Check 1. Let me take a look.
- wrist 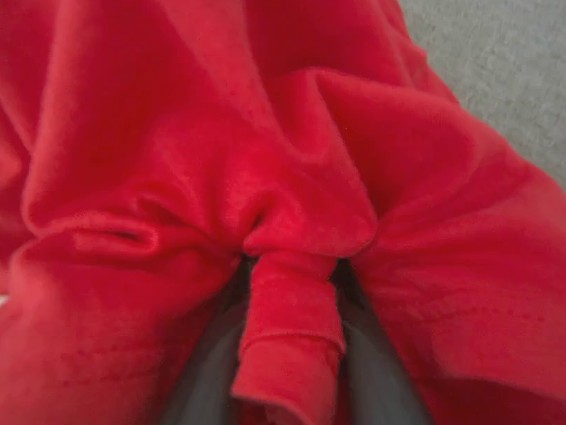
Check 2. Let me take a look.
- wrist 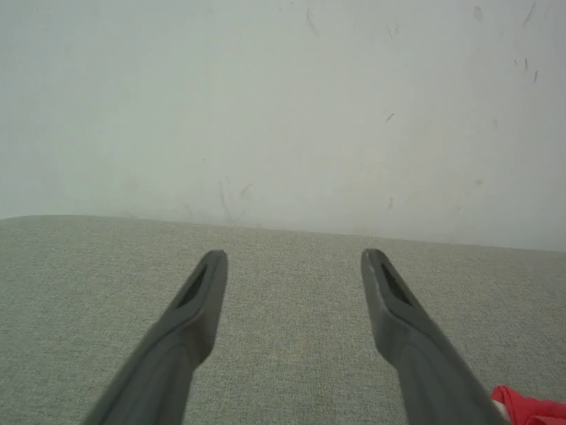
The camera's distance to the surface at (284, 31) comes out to 43.2 cm.
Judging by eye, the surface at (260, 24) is 43.2 cm from the camera.
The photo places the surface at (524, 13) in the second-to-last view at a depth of 15.1 cm.
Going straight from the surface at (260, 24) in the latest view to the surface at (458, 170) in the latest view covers 34.2 cm.
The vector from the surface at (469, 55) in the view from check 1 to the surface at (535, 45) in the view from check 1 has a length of 3.3 cm.
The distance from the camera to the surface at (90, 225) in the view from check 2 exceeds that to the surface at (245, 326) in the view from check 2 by 16.9 cm.
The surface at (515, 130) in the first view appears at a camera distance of 12.8 cm.
